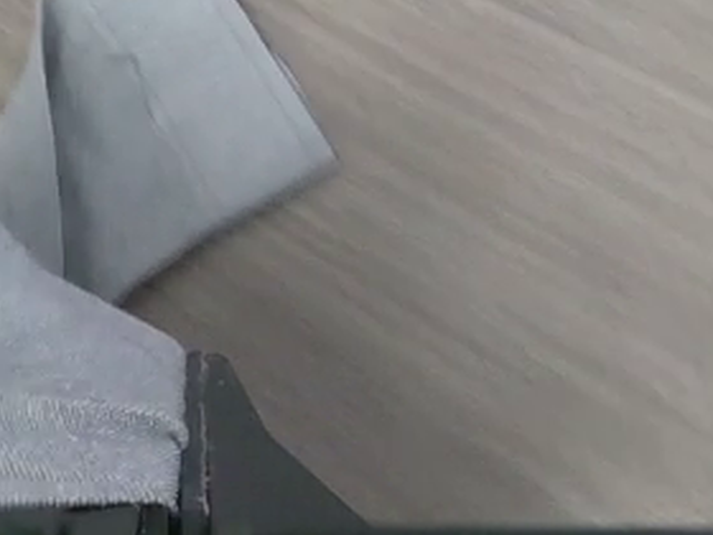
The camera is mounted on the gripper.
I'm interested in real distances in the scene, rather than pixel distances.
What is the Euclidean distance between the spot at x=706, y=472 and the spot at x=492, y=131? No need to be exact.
Around 12 cm
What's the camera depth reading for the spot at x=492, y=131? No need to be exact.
Around 34 cm
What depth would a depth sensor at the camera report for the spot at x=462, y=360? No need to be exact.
Around 33 cm
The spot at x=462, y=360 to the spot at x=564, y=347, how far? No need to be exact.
Around 3 cm
